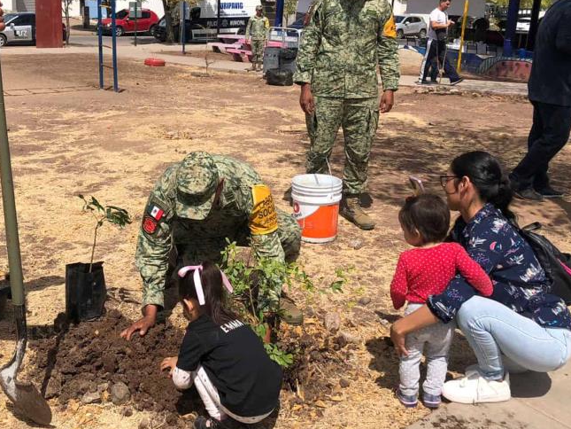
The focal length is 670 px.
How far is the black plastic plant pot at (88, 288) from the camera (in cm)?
400.4
